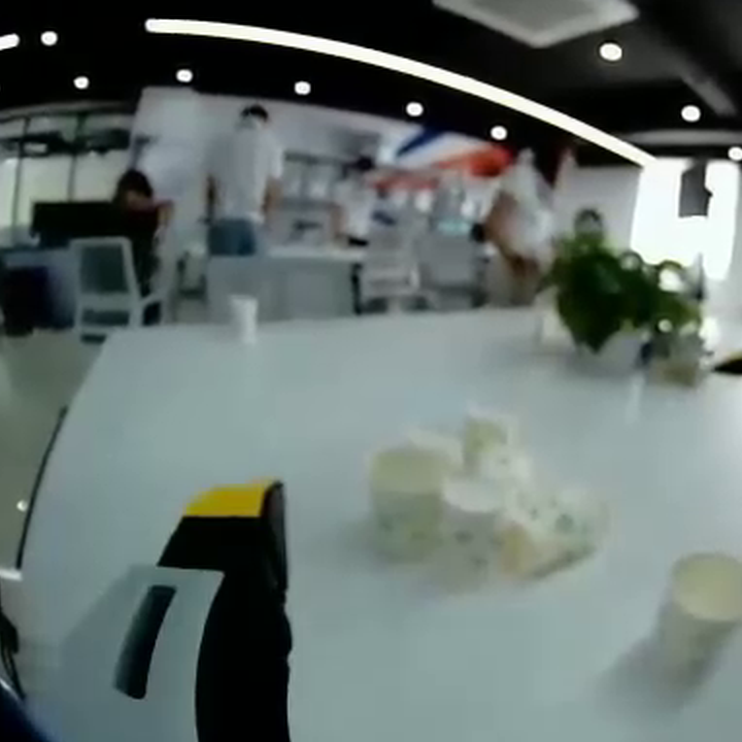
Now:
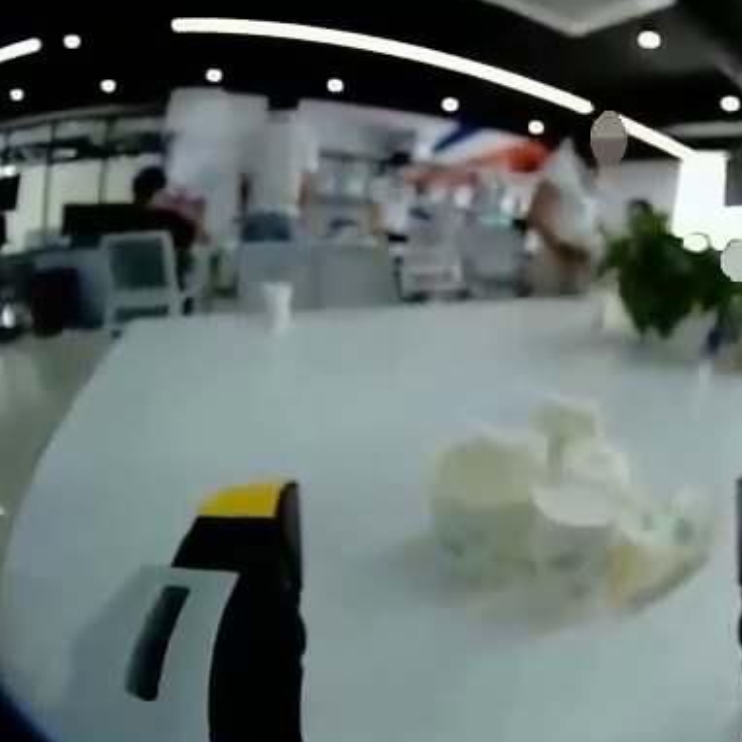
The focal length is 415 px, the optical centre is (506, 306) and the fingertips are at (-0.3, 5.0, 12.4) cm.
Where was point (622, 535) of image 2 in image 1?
[511, 522]
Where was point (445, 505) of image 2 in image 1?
[381, 494]
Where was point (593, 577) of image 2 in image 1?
[489, 554]
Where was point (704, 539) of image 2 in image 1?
[583, 530]
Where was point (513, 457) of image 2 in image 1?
[432, 458]
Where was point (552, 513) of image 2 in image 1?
[456, 502]
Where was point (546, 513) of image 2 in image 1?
[451, 502]
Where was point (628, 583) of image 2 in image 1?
[522, 562]
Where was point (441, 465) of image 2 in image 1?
[375, 464]
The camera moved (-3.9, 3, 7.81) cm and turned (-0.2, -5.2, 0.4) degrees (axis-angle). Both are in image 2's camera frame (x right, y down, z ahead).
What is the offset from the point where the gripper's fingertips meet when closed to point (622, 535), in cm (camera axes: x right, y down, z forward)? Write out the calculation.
Match in image 1: (511, 522)
Lens distortion: too large to triangulate
Depth by eye ≈ 21.9 cm
Right of the camera ≈ 7.1 cm
Down from the camera ≈ 14.0 cm
From the fingertips = (right, down, depth) - fingertips = (7.1, 14.0, 21.9) - (-0.3, 5.0, 12.4) = (7.4, 9.0, 9.5) cm
Between the fingers? no
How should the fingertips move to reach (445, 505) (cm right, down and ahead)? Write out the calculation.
Match in image 1: (381, 494)
Lens distortion: too large to triangulate
Depth by eye ≈ 22.6 cm
Right of the camera ≈ -3.7 cm
Down from the camera ≈ 11.9 cm
From the fingertips = (right, down, depth) - fingertips = (-3.7, 11.9, 22.6) - (-0.3, 5.0, 12.4) = (-3.4, 6.9, 10.2) cm
Between the fingers? no
